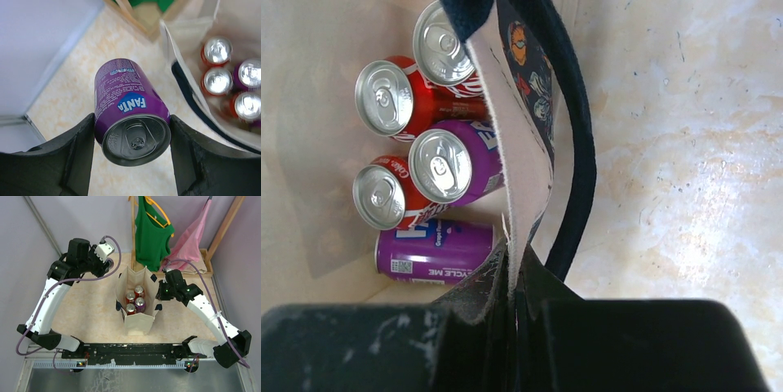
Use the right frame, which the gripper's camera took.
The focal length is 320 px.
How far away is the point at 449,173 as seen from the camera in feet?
0.75

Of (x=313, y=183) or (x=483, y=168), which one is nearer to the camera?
(x=483, y=168)

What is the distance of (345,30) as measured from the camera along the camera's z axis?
0.24 meters

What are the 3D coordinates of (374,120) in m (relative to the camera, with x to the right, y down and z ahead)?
(-0.112, -0.059, 0.240)

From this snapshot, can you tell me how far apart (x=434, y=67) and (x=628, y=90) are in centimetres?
16.5

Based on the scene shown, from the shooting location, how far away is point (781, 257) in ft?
0.86

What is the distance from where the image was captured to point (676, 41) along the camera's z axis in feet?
0.84

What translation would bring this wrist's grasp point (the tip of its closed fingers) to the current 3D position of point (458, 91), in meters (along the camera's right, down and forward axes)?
(-0.040, -0.094, 0.071)

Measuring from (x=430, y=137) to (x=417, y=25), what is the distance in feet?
0.24

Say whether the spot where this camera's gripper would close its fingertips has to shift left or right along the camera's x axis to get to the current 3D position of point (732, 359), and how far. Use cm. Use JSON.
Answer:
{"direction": "right", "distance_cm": 2.4}

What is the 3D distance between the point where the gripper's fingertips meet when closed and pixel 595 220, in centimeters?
18.2

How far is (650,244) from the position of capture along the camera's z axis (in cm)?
30.0

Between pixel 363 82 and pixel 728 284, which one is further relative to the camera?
pixel 728 284

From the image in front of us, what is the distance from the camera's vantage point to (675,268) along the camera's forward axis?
296mm

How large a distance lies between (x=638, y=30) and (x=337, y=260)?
1.052 feet

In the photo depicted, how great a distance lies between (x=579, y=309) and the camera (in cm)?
3.4

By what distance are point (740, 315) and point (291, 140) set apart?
1.315 feet

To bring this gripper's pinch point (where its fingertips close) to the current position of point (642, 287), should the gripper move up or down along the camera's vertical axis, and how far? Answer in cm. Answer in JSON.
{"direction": "down", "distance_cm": 6.7}

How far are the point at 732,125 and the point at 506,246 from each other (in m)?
0.23

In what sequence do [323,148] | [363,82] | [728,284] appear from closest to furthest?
[363,82], [323,148], [728,284]

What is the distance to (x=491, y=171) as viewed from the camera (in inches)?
9.33

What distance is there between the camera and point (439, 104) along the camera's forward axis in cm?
24.3

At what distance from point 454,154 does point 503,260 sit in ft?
0.42

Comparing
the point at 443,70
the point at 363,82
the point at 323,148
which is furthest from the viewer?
the point at 323,148

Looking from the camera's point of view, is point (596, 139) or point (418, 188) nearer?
point (418, 188)

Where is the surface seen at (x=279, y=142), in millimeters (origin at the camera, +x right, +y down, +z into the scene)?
(-177, -41, 231)

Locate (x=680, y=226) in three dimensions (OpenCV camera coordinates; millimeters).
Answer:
(143, 24, 287)
